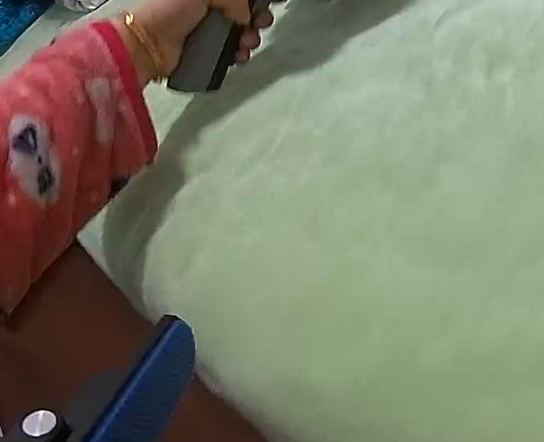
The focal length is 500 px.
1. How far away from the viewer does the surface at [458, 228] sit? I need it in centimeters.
19.5 centimeters
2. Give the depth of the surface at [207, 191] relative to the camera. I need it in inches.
12.5 inches
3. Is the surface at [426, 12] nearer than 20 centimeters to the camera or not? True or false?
False
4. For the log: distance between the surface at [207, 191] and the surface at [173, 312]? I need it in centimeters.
8.0 centimeters
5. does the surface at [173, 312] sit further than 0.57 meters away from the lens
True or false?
False
